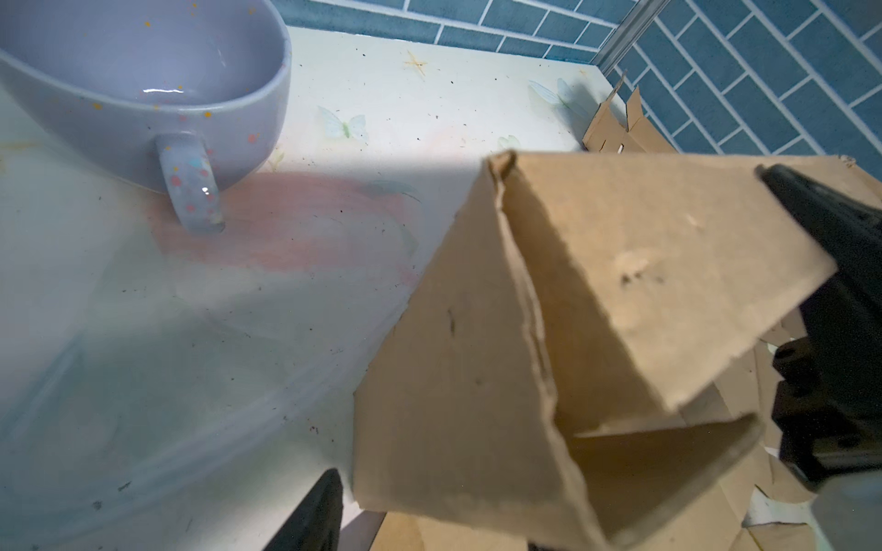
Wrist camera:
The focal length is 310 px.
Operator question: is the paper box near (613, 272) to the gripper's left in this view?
no
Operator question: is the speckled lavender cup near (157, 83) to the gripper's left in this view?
yes
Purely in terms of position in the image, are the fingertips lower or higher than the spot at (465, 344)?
The fingertips are lower in the image.
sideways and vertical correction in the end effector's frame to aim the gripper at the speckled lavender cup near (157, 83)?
Go 165 millimeters left and 115 millimeters up.
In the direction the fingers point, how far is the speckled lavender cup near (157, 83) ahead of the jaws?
It's 169 millimeters.
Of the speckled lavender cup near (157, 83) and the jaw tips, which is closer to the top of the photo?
The speckled lavender cup near (157, 83) is nearer the top of the photo than the jaw tips.
